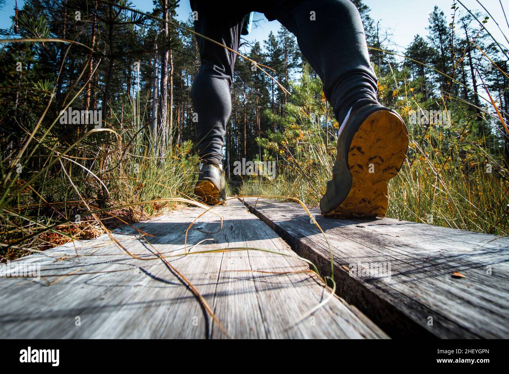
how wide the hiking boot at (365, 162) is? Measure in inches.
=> Somewhere near 4 in.
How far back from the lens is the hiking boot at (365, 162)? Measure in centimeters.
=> 41 cm from the camera.
